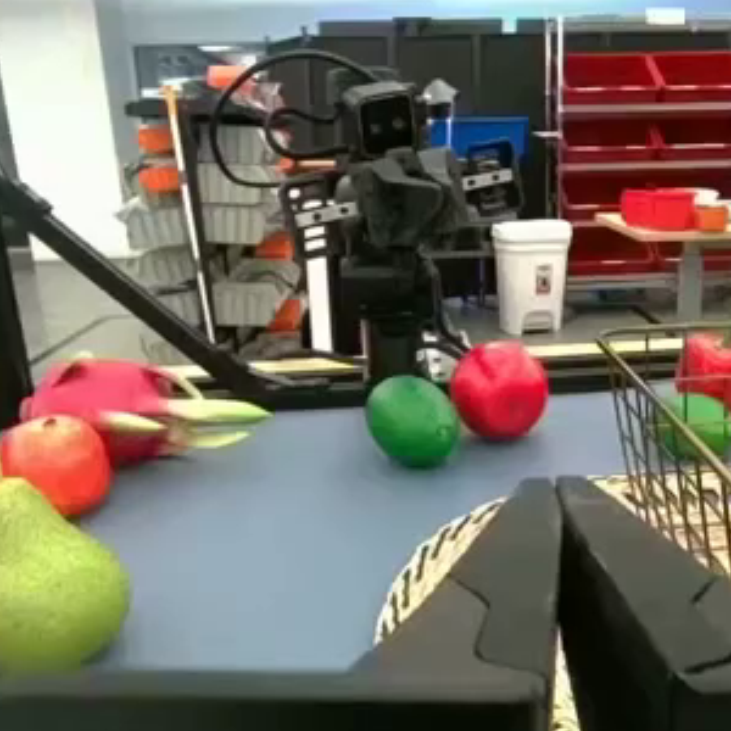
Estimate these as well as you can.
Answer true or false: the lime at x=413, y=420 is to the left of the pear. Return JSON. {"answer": "false"}
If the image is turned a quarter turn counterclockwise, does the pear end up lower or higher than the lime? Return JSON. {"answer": "lower"}
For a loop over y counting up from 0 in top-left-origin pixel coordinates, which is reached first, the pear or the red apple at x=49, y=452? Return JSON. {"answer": "the red apple"}
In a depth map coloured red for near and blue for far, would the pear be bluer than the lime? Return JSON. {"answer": "no"}
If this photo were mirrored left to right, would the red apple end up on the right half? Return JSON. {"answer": "yes"}
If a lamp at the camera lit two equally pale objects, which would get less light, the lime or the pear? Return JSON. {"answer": "the lime"}
